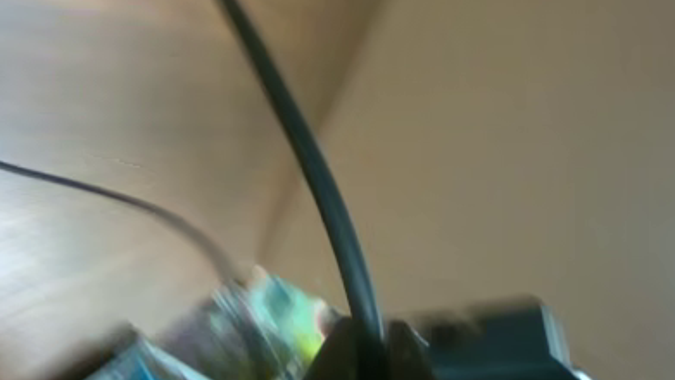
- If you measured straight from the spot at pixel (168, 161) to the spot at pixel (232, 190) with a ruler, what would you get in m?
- 0.188 m.
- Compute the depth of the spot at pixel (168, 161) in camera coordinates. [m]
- 0.515 m.
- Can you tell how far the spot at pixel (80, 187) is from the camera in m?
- 0.416 m.
